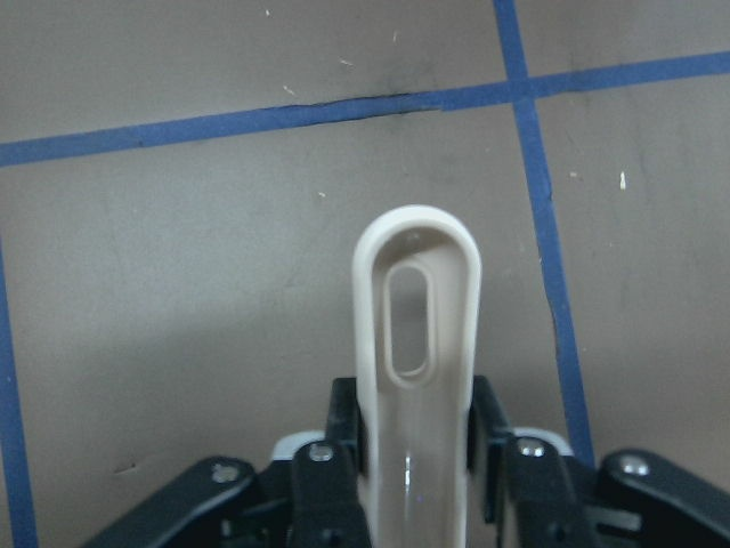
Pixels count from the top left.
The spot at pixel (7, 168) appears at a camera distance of 22.6 centimetres.
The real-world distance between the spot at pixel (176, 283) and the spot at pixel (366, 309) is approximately 12.2 centimetres.
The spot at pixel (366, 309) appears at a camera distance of 13.7 centimetres.
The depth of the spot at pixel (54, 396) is 22.2 centimetres.
